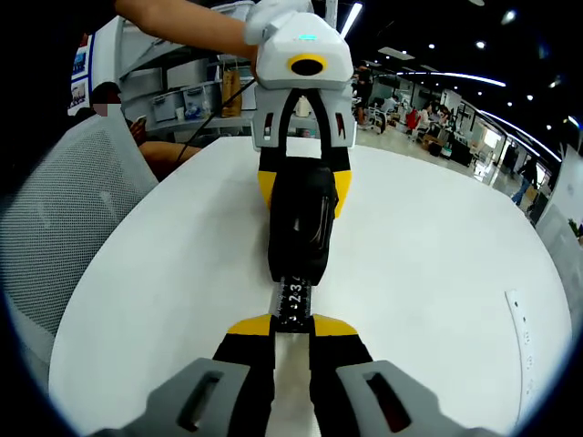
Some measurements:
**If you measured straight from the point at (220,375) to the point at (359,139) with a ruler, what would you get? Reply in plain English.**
From the point at (220,375) to the point at (359,139) it is 349.6cm.

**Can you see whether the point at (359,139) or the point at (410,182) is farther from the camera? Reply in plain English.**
As for the point at (359,139) and the point at (410,182), the farther away is the point at (359,139).

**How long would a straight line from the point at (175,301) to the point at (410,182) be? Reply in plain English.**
The segment joining the point at (175,301) and the point at (410,182) has a length of 42.1cm.

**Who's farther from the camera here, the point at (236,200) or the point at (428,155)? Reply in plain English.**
Seen from the camera, of the point at (236,200) and the point at (428,155) the further one is the point at (428,155).

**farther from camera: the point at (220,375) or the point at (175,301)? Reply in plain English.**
Of the two, the point at (220,375) and the point at (175,301), the farther is the point at (175,301).

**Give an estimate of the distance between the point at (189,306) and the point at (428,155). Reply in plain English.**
The straight-line distance between the point at (189,306) and the point at (428,155) is 425.4cm.

